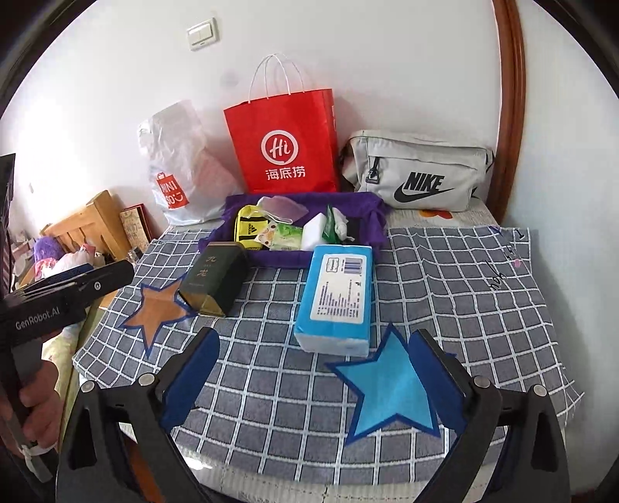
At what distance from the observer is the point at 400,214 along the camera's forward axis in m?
0.519

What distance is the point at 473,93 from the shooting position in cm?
40.3

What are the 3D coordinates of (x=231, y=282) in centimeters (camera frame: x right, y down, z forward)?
(-13.8, 3.2, 38.2)

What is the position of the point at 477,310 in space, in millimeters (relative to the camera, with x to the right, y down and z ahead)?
(258, 74, 307)

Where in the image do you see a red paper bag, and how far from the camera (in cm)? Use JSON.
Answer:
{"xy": [284, 147], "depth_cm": 48.4}

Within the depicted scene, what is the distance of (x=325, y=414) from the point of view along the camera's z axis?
245mm

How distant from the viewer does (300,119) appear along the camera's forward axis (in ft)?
1.434

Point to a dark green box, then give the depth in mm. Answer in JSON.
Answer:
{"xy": [215, 277], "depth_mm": 350}

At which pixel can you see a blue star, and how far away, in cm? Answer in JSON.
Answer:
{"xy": [387, 391], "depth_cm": 25.2}

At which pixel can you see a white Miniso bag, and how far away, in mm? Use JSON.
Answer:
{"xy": [174, 163], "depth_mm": 441}

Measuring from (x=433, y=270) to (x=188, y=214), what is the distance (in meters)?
0.583

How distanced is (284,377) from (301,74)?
64.0 centimetres

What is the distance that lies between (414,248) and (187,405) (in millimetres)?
434

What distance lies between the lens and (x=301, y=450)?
21.3 cm

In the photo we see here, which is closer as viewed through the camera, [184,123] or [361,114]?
[184,123]

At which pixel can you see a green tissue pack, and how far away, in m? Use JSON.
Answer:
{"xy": [286, 236], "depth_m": 0.451}

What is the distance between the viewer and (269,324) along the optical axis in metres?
0.350

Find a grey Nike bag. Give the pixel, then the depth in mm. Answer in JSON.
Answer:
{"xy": [418, 170], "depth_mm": 457}

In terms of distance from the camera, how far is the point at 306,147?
48.0 centimetres

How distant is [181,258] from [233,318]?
0.804 ft

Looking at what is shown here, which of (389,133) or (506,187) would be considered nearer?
(389,133)

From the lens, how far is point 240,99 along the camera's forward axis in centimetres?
50.4
